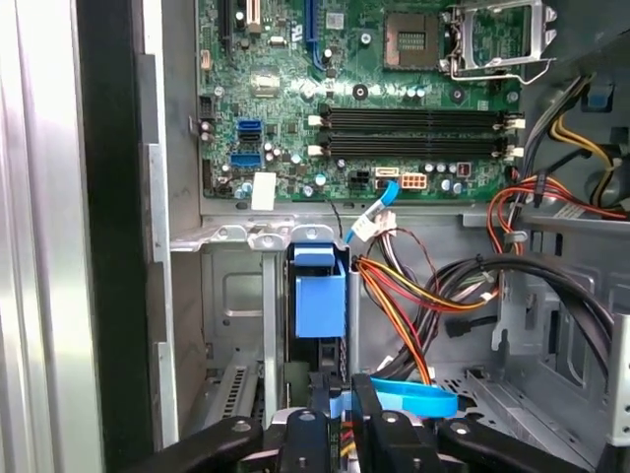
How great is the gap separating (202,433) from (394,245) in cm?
24.1

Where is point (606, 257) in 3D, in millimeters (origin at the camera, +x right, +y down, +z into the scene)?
(165, 9, 218)

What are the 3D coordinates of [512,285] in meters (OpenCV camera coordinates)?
(0.139, 0.031, 0.272)

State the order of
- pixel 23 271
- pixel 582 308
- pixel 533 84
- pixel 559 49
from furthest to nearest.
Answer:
pixel 533 84
pixel 559 49
pixel 582 308
pixel 23 271

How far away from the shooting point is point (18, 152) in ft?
0.445

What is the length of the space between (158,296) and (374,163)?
198mm

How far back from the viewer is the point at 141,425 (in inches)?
5.90

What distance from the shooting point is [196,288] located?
0.296 metres

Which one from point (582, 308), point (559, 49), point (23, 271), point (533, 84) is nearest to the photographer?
point (23, 271)

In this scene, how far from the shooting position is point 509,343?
0.908 feet

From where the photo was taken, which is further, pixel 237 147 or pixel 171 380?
pixel 237 147

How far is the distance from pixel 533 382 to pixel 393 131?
0.706ft

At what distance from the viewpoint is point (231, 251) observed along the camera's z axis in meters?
0.314

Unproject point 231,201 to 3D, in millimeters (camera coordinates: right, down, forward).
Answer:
(-65, -31, 303)

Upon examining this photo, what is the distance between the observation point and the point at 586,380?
233mm

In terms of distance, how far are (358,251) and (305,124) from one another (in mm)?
107

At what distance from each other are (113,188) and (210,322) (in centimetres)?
19.8

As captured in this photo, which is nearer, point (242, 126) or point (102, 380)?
point (102, 380)

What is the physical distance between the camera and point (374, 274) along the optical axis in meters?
0.267

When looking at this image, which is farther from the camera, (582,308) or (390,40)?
(390,40)

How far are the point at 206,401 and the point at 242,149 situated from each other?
0.182m

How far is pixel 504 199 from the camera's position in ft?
0.951

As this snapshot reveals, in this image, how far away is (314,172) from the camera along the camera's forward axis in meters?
0.296
